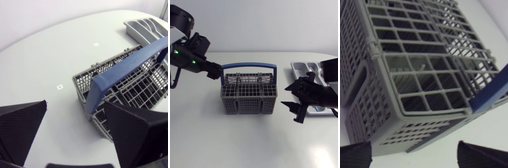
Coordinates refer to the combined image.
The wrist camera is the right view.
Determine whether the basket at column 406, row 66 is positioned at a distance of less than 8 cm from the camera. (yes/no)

no

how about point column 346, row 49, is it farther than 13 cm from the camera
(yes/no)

yes

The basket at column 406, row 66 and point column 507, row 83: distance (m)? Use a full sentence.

In the real scene, the basket at column 406, row 66 and point column 507, row 83 are separated by 0.078 m, point to point.

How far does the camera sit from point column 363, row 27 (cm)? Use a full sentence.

From the lens, point column 363, row 27 is about 16.4 cm away.

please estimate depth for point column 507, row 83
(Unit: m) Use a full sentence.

Along the camera's viewing axis, point column 507, row 83 is 0.146 m out.

